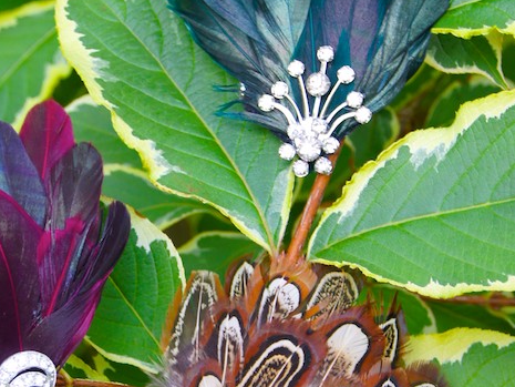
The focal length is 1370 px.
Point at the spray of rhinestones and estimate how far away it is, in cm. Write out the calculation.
Pixel: (315, 112)
Edges: (300, 176), (328, 47)
Apparent size = √((328 - 300)² + (176 - 47)²) = 132 px
Physical size ≈ 3.7 cm
Depth = focal length · physical size / apparent size = 1370 · 3.7 / 132 = 38.4 cm
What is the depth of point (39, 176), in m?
0.363
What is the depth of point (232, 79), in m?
0.397
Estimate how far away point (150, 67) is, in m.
0.396
